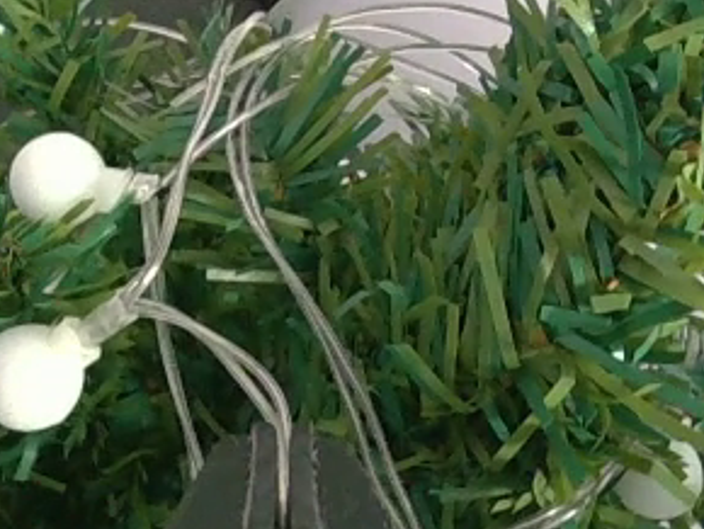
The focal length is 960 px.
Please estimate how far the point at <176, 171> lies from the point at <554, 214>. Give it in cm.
6.1 centimetres.
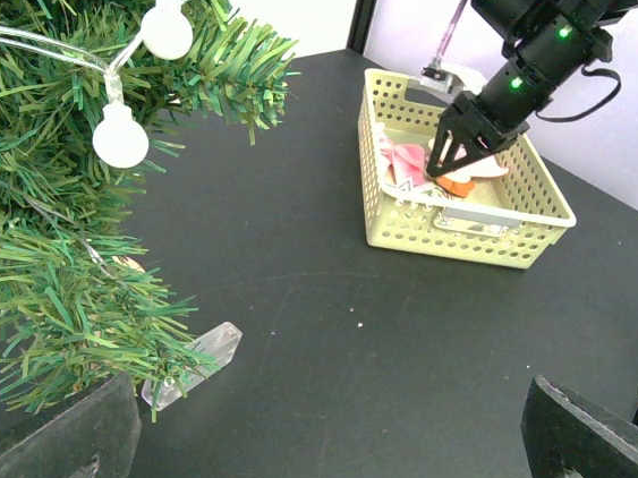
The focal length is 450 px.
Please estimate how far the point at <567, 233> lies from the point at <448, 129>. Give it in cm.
22.6 centimetres.
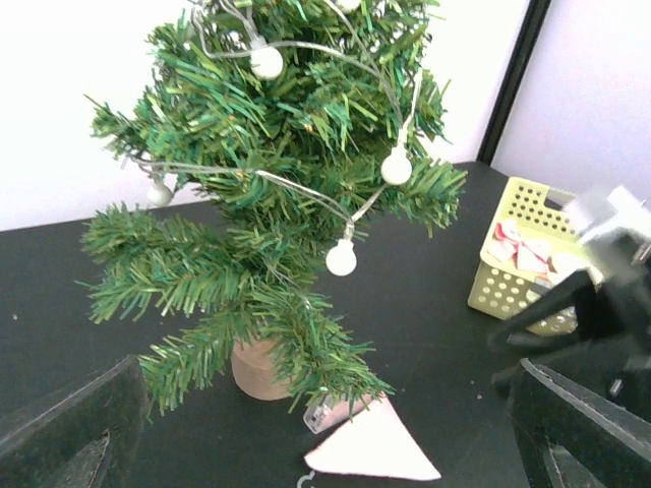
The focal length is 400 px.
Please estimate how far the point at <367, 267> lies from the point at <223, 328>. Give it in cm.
30.0 centimetres.
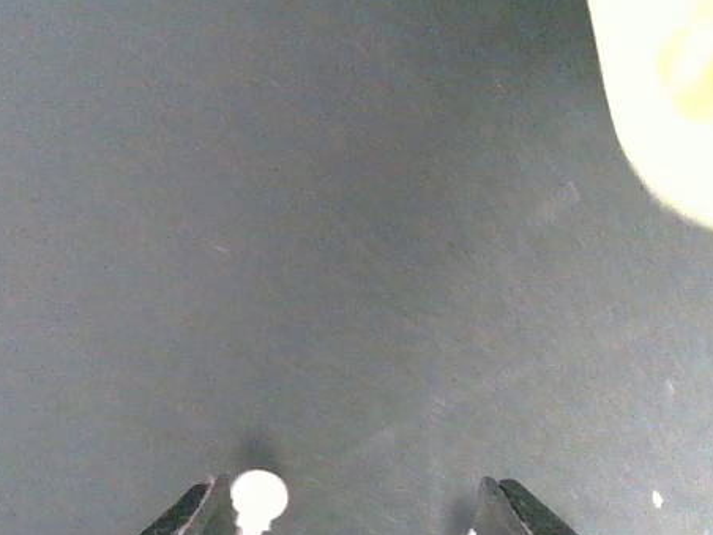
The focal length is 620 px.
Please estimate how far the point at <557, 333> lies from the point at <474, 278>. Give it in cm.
2.7 centimetres.
